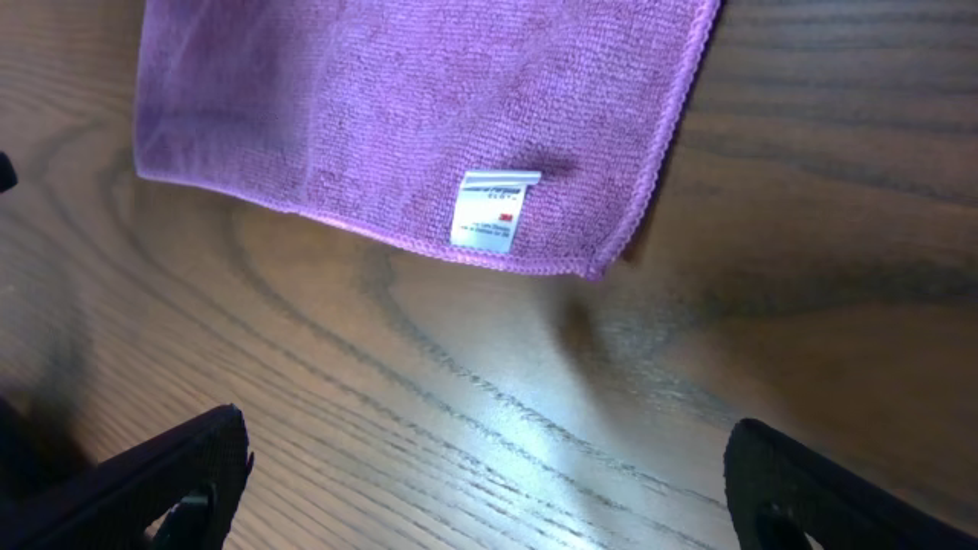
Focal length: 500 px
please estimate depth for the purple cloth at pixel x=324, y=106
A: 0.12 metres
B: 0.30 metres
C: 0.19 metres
C
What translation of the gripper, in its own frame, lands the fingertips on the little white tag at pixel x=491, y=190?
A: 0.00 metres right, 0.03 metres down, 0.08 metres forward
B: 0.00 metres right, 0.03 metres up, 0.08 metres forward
B
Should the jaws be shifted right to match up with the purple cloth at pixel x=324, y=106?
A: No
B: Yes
A
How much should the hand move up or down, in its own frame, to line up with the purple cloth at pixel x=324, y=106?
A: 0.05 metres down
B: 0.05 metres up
B
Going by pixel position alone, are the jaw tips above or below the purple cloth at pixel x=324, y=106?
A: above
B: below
B
